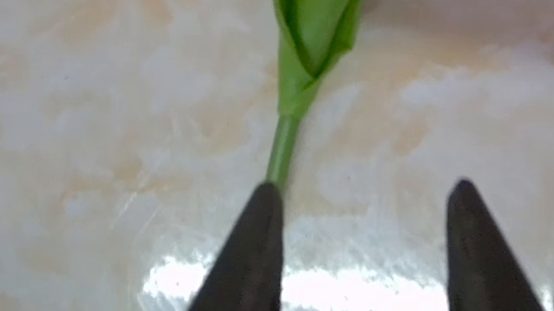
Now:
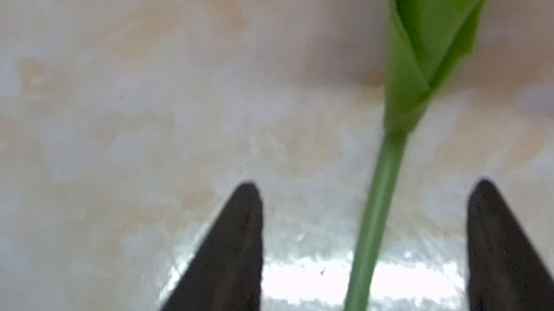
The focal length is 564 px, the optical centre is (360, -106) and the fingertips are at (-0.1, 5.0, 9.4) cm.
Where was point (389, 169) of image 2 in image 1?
[283, 150]
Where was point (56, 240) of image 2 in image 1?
[9, 201]
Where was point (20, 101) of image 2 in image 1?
out of view
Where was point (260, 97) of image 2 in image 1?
[182, 82]
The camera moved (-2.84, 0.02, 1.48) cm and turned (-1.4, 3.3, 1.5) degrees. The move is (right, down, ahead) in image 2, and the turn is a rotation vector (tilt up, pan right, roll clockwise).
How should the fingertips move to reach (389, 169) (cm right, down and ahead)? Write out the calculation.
Same point in image 1: (283, 150)
Lens distortion: small
Without the rotation = (283, 150) rotated by (1.4, -3.3, -1.5) degrees = (257, 138)
Shift in x = 257 - 389 = -132 px
Pixels from centre = 257 - 360 = -103 px
Depth = (focal length * move right - pixels from centre * move ahead) / shift = (564 * (-2.84) - (-103) * 1.48) / (-132) = (-1601.76 - (-152.44)) / (-132) = -1449.32 / (-132) = 11.0 cm
Right of the camera: about 0.6 cm
Down from the camera: about 5.0 cm
Offset = (right, down, depth) - fingertips = (0.6, 5.0, 11.0) - (-0.1, 5.0, 9.4) = (0.7, 0.0, 1.6) cm
If I closed now, would that point be between the fingertips? maybe
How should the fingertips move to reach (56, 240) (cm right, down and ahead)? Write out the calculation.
Same point in image 1: (9, 201)
Lens distortion: small
Without the rotation = (9, 201) rotated by (1.4, -3.3, -1.5) degrees = (-24, 204)
Shift in x = -24 - 56 = -80 px
Pixels from centre = -24 - 360 = -384 px
Depth = (focal length * move right - pixels from centre * move ahead) / shift = (564 * (-2.84) - (-384) * 1.48) / (-80) = (-1601.76 - (-568.32)) / (-80) = -1033.44 / (-80) = 12.9 cm
Right of the camera: about -7.0 cm
Down from the camera: about 7.4 cm
Offset = (right, down, depth) - fingertips = (-7.0, 7.4, 12.9) - (-0.1, 5.0, 9.4) = (-6.9, 2.4, 3.5) cm
If I closed now, would that point be between the fingertips? no
